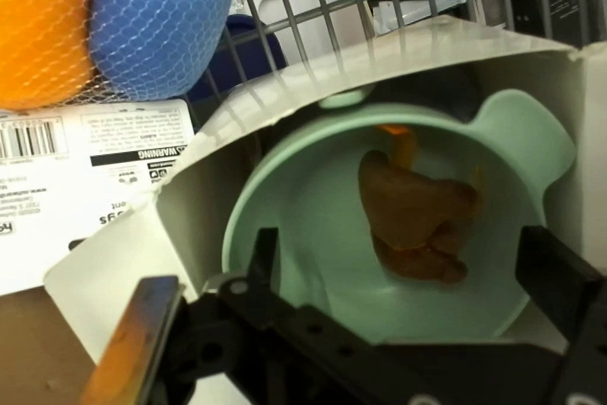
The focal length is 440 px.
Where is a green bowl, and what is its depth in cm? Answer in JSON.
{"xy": [300, 195], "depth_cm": 19.8}
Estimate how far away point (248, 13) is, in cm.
26.3
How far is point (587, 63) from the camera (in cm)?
12.9
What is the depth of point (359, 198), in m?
0.198
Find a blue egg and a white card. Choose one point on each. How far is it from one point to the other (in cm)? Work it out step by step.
Blue egg: pixel (156, 25), depth: about 18.0 cm
White card: pixel (45, 170), depth: about 19.0 cm
Difference across the image: about 7.9 cm
Depth difference = 19.0 - 18.0 = 1.0 cm
Straight-line distance = sqrt(difference across the image^2 + depth difference^2) = sqrt(7.9^2 + 1.0^2) = 8.0 cm
